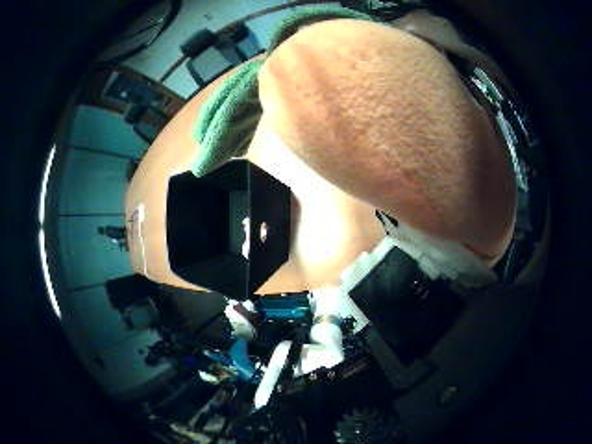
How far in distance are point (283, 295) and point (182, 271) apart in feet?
1.333

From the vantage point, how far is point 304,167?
0.491 meters

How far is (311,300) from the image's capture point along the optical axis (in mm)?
508

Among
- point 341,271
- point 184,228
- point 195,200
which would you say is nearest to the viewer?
point 184,228

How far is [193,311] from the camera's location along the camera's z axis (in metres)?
1.839

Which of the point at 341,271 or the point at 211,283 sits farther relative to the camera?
the point at 341,271

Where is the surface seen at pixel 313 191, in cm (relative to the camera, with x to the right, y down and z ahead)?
(7.1, -9.5, 48.3)

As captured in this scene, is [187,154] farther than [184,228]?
Yes

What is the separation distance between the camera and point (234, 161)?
0.241 meters

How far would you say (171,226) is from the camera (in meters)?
0.319

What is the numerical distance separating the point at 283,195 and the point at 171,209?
1.127 feet

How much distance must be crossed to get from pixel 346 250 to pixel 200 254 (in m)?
0.509

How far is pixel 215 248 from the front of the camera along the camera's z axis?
1.631ft

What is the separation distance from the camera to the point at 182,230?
0.356 meters

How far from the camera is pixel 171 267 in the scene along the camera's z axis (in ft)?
1.015

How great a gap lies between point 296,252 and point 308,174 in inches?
11.24

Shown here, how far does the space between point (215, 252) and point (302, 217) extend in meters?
0.365

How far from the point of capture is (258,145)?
0.544m

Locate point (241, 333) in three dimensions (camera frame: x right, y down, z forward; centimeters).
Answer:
(-49.1, 109.1, 101.8)

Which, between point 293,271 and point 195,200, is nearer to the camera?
point 195,200

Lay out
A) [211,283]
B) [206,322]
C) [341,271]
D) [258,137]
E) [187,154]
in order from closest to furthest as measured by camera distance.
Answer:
[211,283] < [341,271] < [258,137] < [187,154] < [206,322]

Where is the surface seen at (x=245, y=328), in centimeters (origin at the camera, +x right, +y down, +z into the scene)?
(-44.2, 100.6, 101.8)

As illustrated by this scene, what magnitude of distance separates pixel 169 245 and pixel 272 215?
1.048 feet
